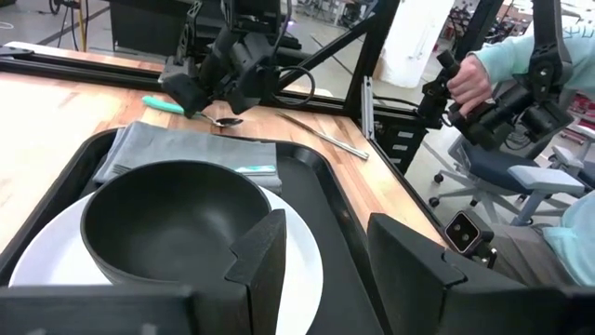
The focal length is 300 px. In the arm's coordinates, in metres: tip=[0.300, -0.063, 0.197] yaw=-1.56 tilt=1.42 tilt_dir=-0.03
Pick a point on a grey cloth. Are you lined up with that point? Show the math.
Grey cloth: pixel (147, 143)
Going straight down, the gripper lands: below the image
Offset right in the image ~ -0.210 m
Offset up in the image ~ 0.330 m
Image right, in the arm's axes = (cos(yaw), sin(yaw)) = (cos(-1.56), sin(-1.56)) = (0.011, -1.000)
Image up, in the arm's axes = (-sin(yaw), cos(yaw)) = (1.000, 0.011)
Move = offset right * image right + offset up * image up = -0.210 * (0.011, -1.000) + 0.330 * (1.000, 0.011) = (0.328, 0.214) m
Goal = tip + move = (0.300, -0.063) + (0.328, 0.214) = (0.628, 0.151) m
Length of the move = sqrt(0.328**2 + 0.214**2) = 0.392 m
Lined up (within 0.02 m)? 0.392 >= 0.02, so no
